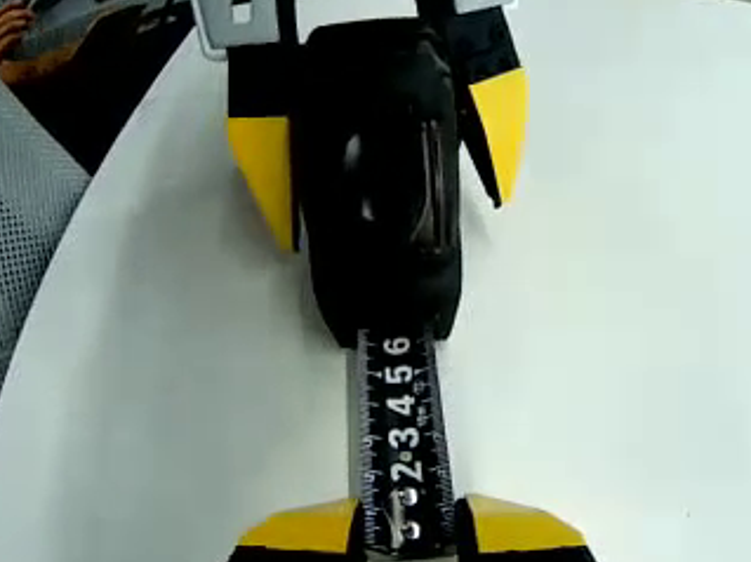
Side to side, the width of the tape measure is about 2 centimetres.
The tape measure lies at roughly 13 centimetres from the camera.
